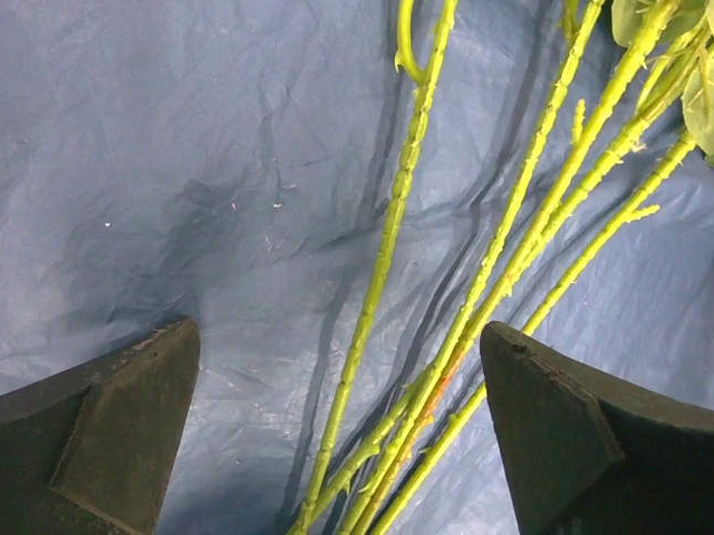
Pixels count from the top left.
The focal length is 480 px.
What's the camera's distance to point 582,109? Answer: 0.200m.
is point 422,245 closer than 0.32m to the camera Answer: Yes.
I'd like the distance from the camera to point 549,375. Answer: 0.098m.
